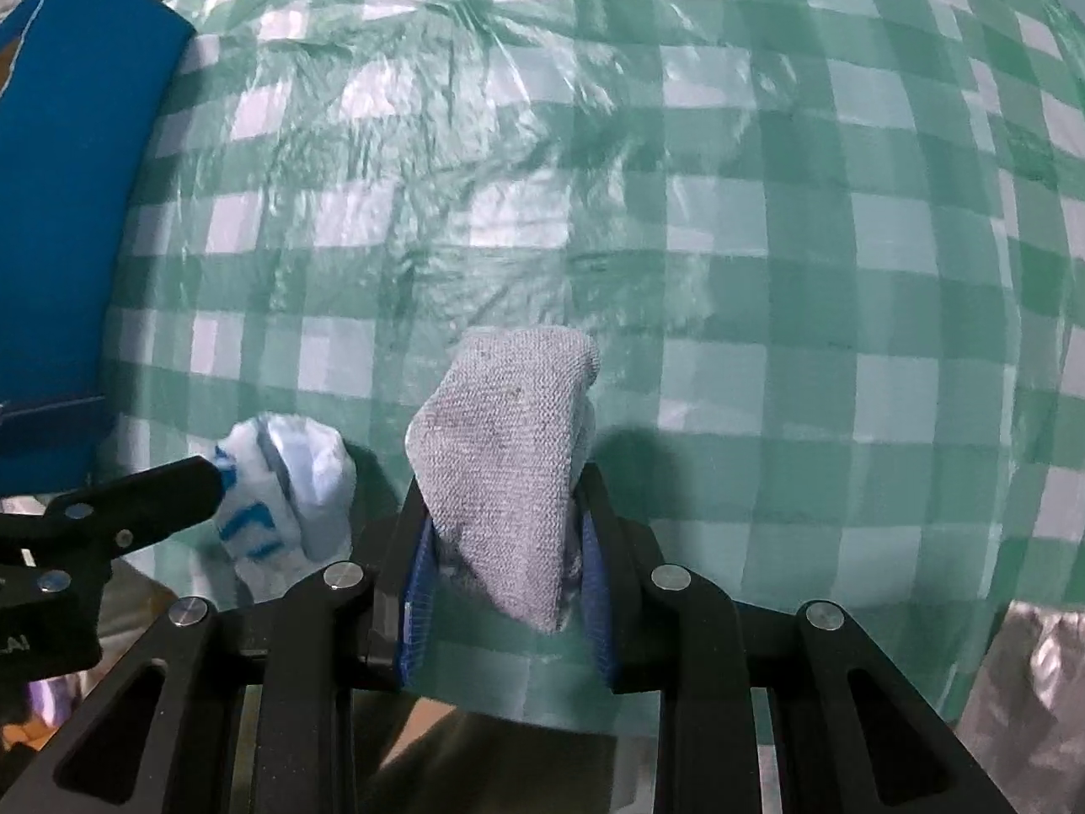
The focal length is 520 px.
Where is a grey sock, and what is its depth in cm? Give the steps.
Location: (498, 445)
Edge pixels: (483, 593), (510, 330)
Size in the image = √((510 - 483)² + (593 - 330)²) = 264 px
Actual size ≈ 5.5 cm
Distance from the camera = focal length · actual size / size in the image = 520 · 5.5 / 264 = 10.8 cm
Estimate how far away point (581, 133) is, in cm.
18.4
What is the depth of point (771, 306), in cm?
16.2
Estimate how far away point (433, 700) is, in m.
0.179
